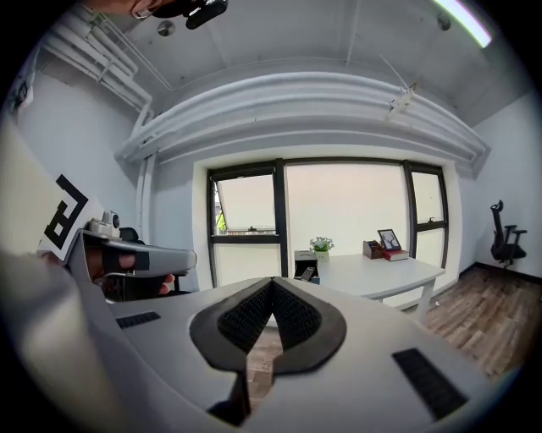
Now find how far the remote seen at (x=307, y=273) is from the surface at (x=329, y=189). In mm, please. 1023 mm
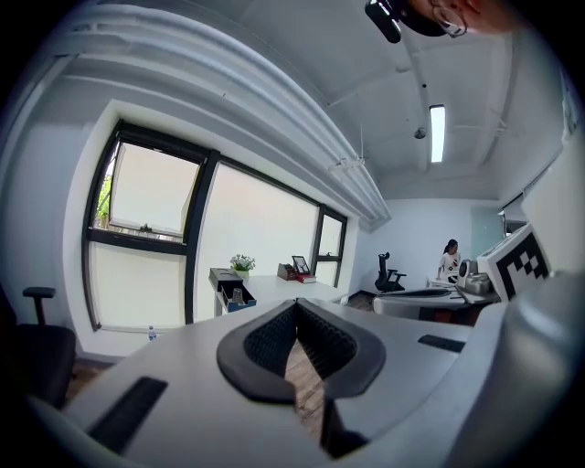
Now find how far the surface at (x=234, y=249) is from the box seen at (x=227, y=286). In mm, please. 672 mm
